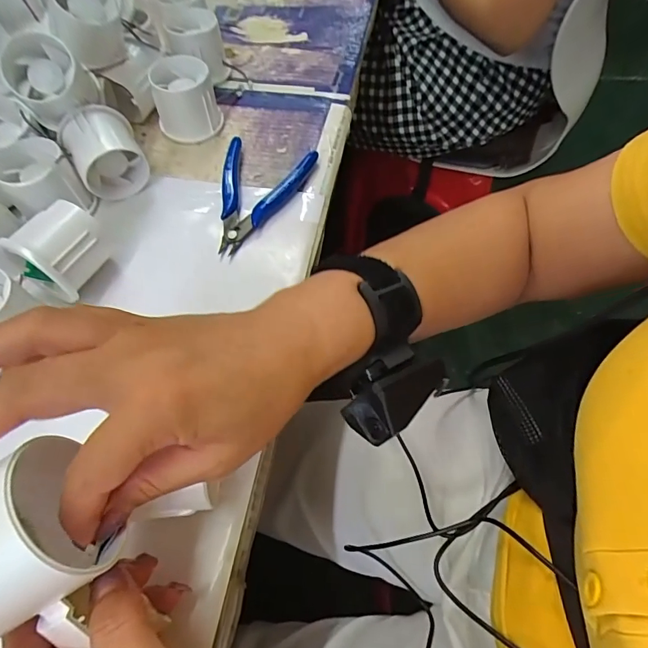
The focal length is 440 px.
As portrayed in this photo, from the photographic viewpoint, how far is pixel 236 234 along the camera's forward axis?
0.342m

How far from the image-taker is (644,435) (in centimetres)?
18.4

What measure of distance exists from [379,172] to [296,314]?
2.254 feet

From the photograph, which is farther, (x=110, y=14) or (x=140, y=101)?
(x=140, y=101)

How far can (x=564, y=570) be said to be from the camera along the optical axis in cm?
26.7

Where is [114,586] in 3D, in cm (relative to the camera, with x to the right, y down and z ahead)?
(-8.9, 11.1, 18.6)

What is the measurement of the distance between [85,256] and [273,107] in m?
0.234

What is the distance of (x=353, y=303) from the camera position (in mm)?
220

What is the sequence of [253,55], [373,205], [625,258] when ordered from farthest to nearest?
[373,205]
[253,55]
[625,258]

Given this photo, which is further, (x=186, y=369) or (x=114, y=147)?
(x=114, y=147)

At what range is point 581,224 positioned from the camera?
256mm

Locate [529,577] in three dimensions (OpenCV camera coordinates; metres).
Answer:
(0.132, 0.162, 0.281)

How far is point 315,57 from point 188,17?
0.129 m

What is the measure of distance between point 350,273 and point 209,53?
0.336 meters

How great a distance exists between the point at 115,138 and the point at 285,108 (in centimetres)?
16.1

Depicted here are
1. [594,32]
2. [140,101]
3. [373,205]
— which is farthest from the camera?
[373,205]

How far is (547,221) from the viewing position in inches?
10.58

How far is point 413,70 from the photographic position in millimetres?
639

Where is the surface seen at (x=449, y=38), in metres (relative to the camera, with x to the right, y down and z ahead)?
(0.181, -0.413, 0.636)

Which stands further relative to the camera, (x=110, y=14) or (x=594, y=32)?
(x=594, y=32)

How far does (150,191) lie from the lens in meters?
0.369

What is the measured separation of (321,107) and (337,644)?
502mm

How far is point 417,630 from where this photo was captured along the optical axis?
1.276ft
